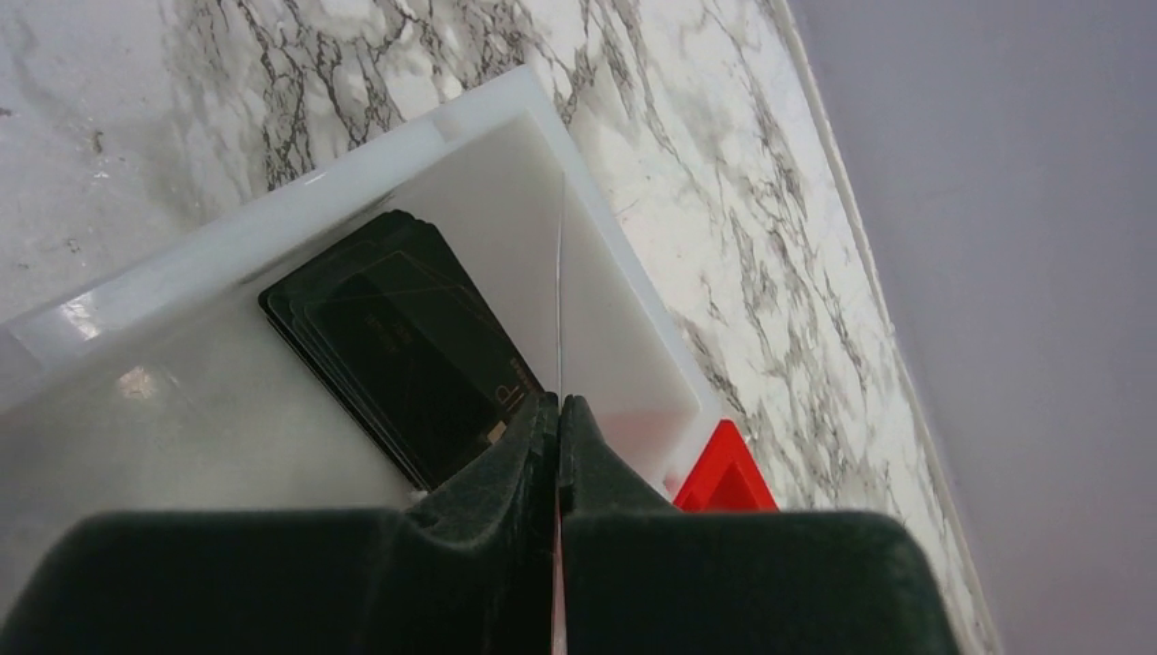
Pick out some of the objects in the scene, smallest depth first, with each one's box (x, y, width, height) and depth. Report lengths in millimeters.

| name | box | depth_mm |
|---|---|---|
| white plastic tray | [0, 68, 720, 545] | 154 |
| black card | [259, 212, 283, 278] | 184 |
| red plastic object | [674, 419, 104, 93] | 188 |

